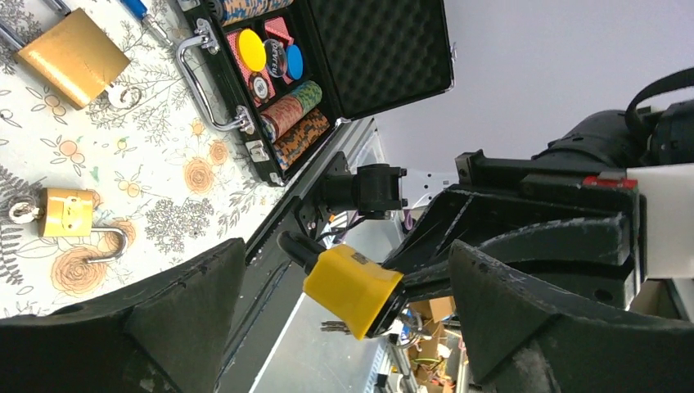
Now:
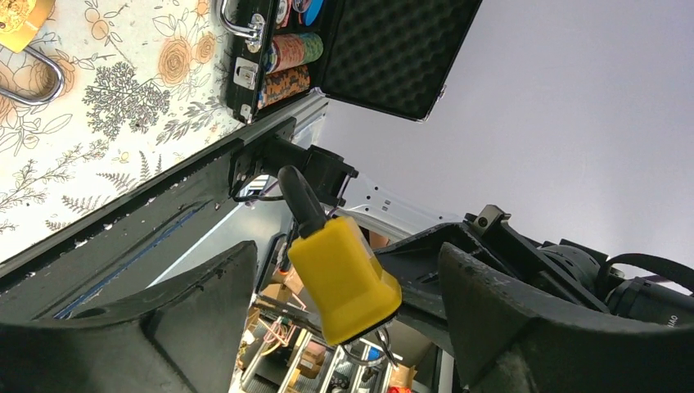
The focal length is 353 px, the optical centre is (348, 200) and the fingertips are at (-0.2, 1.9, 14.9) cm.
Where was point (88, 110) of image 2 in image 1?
[154, 242]
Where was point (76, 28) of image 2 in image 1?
[118, 198]
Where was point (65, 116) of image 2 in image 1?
[141, 254]
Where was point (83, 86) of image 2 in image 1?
[142, 229]
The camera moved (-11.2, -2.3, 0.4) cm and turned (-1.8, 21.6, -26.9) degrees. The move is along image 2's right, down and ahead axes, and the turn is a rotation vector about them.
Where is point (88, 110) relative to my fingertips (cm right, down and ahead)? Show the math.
In image 1: (154, 242)
Lens distortion: small
Without the rotation = (154, 242) rotated by (1.8, -21.6, 26.9) degrees = (-68, 79)
Disparity in x = -68 - 88 = -156 px
Pixels from centre = -68 - 348 = -416 px
Depth = (focal length * move right - pixels from centre * move ahead) / disparity = (353 * (-11.2) - (-416) * 0.4) / (-156) = (-3953.6 - (-166.4)) / (-156) = -3787.2 / (-156) = 24.3 cm
Right of the camera ~ -18.2 cm
Down from the camera ~ -6.2 cm
Offset = (right, down, depth) - fingertips = (-18.2, -6.2, 24.3) - (-0.2, 1.9, 14.9) = (-18.0, -8.1, 9.4) cm
Would the fingertips close on that exact spot? no
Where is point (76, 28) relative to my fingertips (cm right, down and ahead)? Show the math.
In image 1: (118, 198)
Lens distortion: small
Without the rotation = (118, 198) rotated by (1.8, -21.6, 26.9) degrees = (-100, -5)
Disparity in x = -100 - 76 = -176 px
Pixels from centre = -100 - 348 = -448 px
Depth = (focal length * move right - pixels from centre * move ahead) / disparity = (353 * (-11.2) - (-448) * 0.4) / (-176) = (-3953.6 - (-179.2)) / (-176) = -3774.4 / (-176) = 21.4 cm
Right of the camera ~ -16.7 cm
Down from the camera ~ -10.6 cm
Offset = (right, down, depth) - fingertips = (-16.7, -10.6, 21.4) - (-0.2, 1.9, 14.9) = (-16.5, -12.5, 6.5) cm
Would the fingertips close on that exact spot? no
